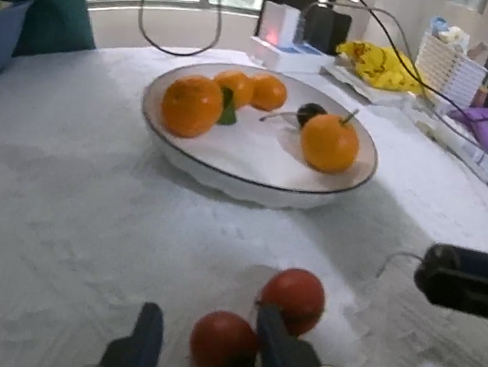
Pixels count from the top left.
Is the breadth of the orange at (193,102) smaller than 0.03 meters?
No
Roughly how far is the white plate at (251,159) from the orange at (193,102) in the actual scene in m? Round it.
0.06 meters
